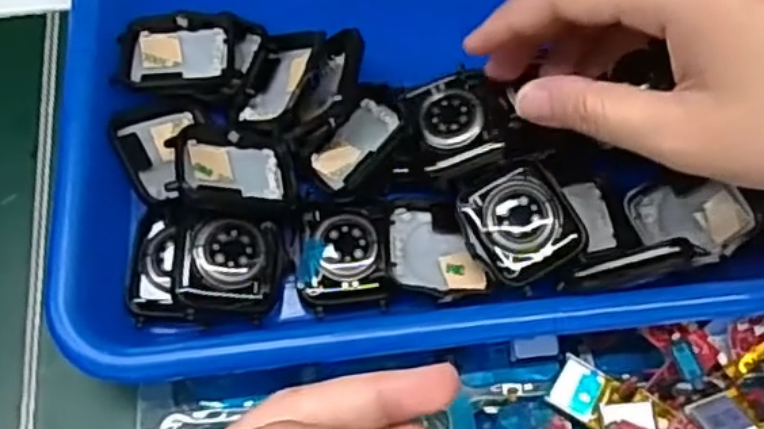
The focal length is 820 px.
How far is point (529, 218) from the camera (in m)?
0.281
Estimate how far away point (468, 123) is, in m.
0.291
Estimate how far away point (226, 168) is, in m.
0.290
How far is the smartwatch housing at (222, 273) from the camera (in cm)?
27.9
